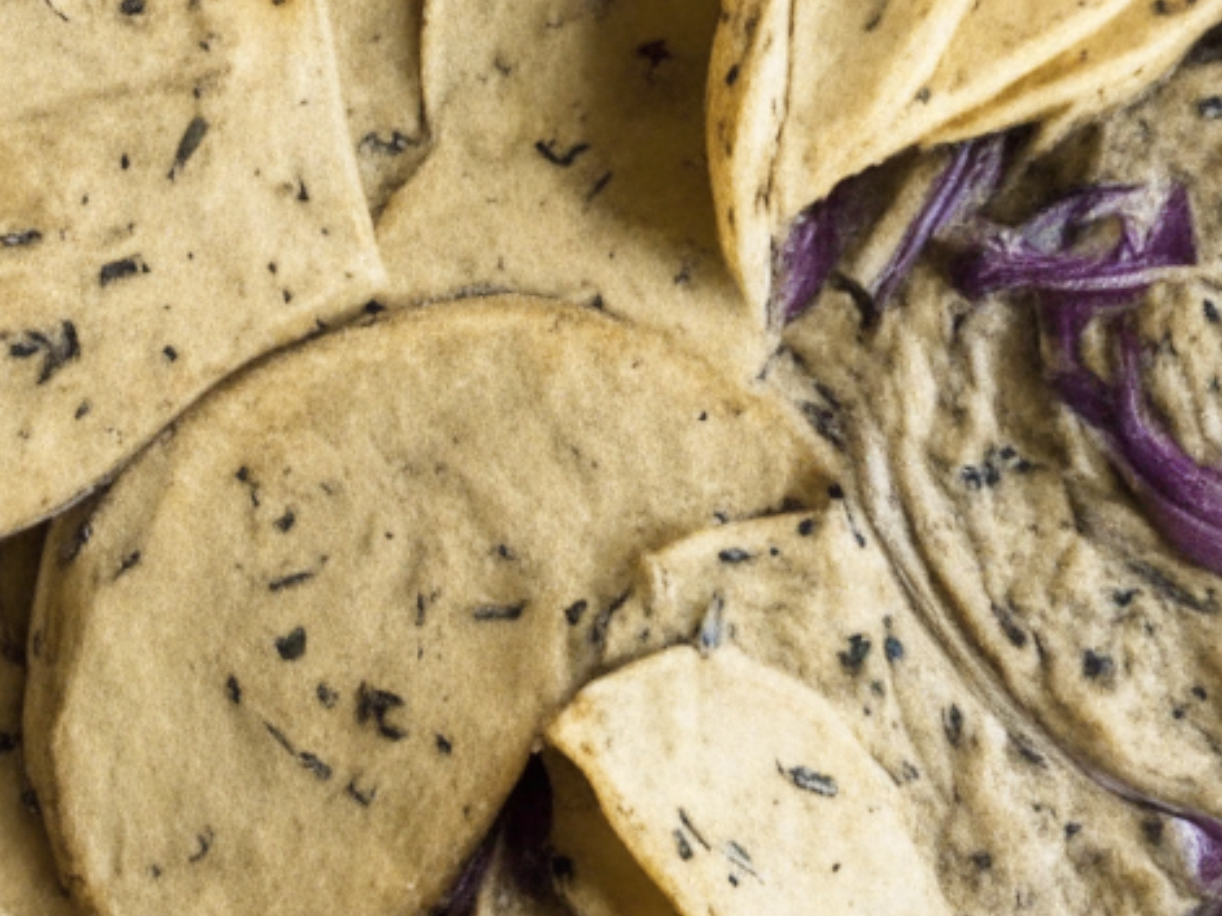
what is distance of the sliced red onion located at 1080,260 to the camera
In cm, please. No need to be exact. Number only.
37
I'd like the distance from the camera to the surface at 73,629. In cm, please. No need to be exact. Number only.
37
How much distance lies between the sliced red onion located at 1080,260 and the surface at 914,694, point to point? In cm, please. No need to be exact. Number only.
6
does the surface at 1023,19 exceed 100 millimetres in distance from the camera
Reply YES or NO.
YES
